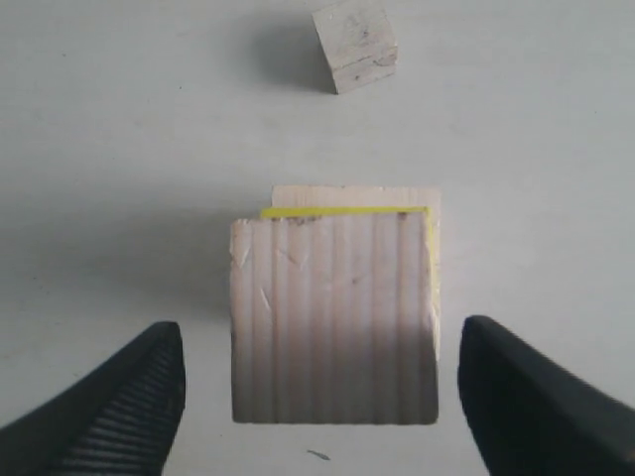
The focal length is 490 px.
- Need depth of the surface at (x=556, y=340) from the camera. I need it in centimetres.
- 28.3 centimeters
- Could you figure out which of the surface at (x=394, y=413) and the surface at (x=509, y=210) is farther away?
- the surface at (x=509, y=210)
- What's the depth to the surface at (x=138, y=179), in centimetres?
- 32.5 centimeters
